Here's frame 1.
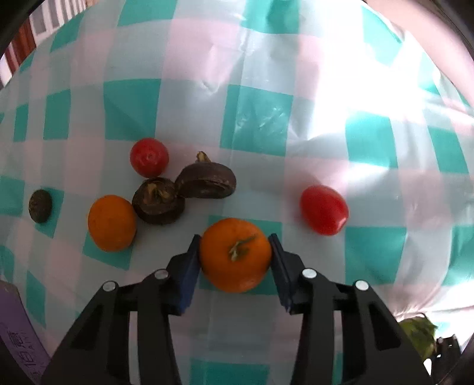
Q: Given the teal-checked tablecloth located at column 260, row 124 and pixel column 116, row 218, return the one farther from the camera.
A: The teal-checked tablecloth located at column 260, row 124
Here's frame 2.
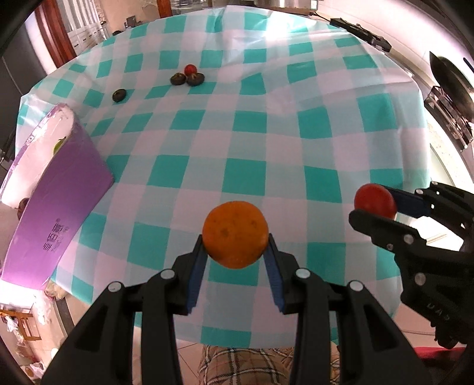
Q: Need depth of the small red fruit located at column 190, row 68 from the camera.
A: About 13.5 in
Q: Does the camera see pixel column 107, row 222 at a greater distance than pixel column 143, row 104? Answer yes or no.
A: No
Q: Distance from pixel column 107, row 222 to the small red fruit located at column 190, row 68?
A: About 14.4 in
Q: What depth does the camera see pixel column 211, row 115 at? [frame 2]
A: About 11.8 in
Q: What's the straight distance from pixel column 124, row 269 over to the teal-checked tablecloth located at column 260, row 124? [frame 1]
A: About 6.0 in
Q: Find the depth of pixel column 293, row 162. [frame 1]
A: About 5.5 in
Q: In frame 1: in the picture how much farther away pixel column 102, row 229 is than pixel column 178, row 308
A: About 1.3 in
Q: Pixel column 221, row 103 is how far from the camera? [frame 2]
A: About 12.5 in
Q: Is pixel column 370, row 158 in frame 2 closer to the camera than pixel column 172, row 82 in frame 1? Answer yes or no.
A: No
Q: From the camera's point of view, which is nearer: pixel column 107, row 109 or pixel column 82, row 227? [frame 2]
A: Pixel column 82, row 227
